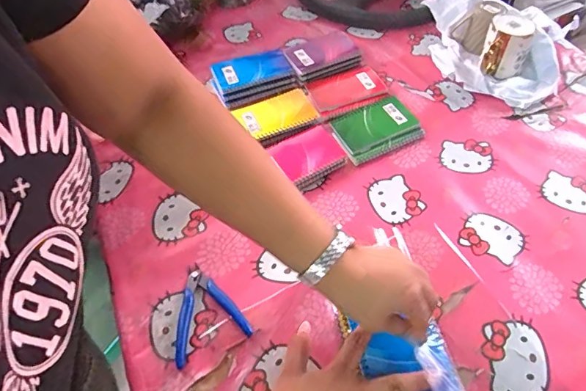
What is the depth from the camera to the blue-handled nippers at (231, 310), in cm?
51.0
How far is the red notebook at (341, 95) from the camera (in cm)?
78.9
